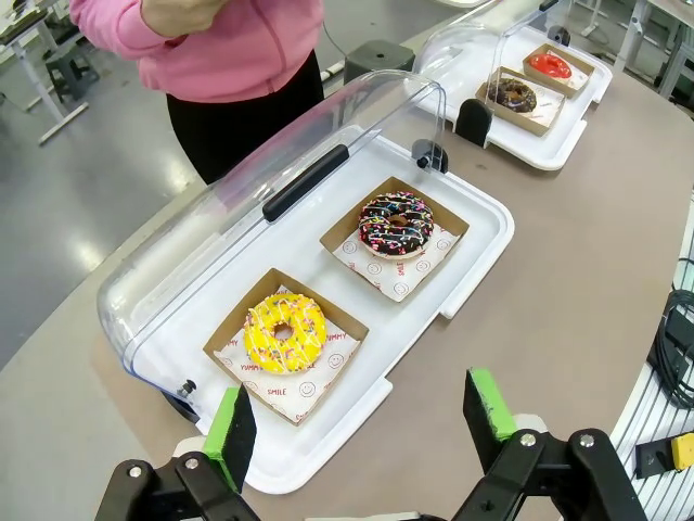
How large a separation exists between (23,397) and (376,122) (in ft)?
6.43

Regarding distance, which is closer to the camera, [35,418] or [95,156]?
[35,418]

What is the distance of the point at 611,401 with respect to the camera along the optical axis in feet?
1.25

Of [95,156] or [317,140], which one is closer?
[317,140]

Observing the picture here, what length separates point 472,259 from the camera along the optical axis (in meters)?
0.47

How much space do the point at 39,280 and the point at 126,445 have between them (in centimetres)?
108.4

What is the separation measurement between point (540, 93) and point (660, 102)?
0.39m

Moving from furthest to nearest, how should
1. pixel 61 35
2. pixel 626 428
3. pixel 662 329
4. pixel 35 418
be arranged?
pixel 61 35
pixel 35 418
pixel 662 329
pixel 626 428

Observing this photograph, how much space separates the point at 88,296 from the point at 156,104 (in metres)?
1.44

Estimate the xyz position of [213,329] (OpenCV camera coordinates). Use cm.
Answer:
(-16.5, 7.8, 46.0)

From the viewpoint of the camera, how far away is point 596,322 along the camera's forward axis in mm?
432

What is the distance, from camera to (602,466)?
0.07 m

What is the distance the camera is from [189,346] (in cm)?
45.1

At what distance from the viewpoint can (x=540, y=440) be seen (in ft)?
0.28

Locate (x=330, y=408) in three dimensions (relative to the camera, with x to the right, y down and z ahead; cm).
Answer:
(-1.8, 15.4, 40.4)

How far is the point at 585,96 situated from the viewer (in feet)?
2.09

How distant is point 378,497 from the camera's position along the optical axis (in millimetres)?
360

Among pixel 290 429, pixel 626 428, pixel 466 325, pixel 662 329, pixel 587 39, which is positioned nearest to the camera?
pixel 290 429

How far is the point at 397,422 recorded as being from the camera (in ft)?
1.31

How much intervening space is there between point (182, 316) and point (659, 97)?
3.600 ft

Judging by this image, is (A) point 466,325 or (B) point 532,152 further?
(B) point 532,152

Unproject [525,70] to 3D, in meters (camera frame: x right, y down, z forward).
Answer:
(0.354, -0.388, 0.656)

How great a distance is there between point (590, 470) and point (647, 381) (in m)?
0.66
